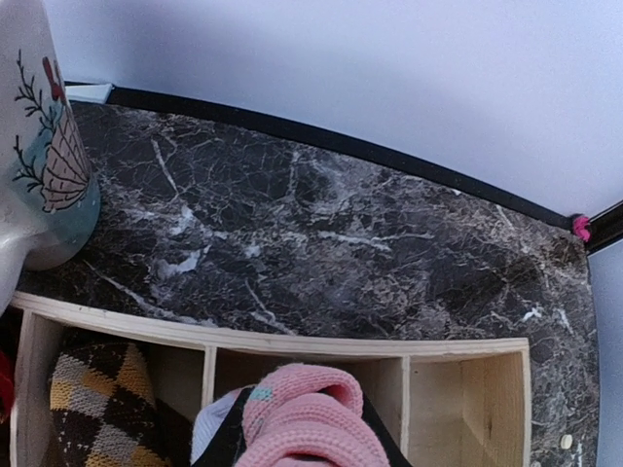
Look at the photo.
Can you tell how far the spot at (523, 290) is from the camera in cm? 22.2 centimetres
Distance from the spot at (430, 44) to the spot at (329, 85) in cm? 7.5 centimetres
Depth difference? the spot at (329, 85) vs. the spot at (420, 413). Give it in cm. 5.4 centimetres
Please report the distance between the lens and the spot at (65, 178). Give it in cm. 11.8 centimetres
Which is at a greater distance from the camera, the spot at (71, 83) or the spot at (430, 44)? The spot at (71, 83)
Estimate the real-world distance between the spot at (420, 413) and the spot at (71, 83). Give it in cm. 35.5 centimetres
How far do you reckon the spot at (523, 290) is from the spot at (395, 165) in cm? 14.6 centimetres
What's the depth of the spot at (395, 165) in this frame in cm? 26.1 centimetres
